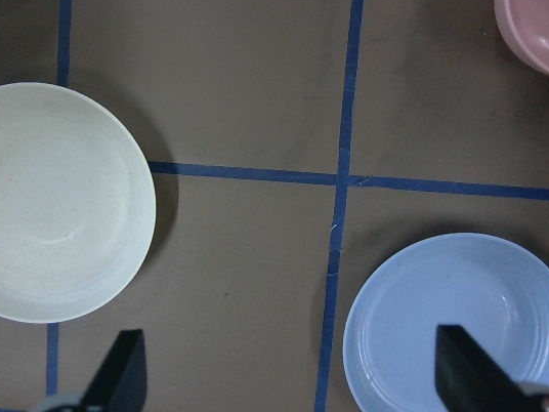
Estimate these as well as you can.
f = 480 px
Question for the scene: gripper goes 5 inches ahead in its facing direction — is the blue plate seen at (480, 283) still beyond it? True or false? true
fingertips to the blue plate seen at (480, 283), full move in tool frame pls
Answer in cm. 19.2 centimetres right, then 7.6 centimetres down, then 25.9 centimetres forward
